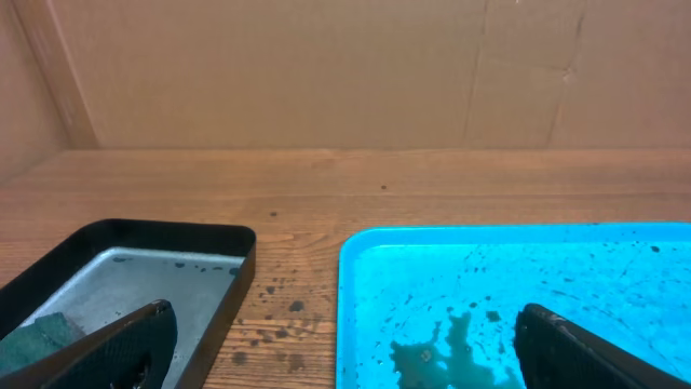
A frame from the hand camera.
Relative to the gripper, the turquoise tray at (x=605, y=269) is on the right.
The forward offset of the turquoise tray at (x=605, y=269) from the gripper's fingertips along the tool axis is 7.9 inches.
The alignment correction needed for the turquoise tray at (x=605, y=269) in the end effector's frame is 9.9 inches right and 5.5 inches down.
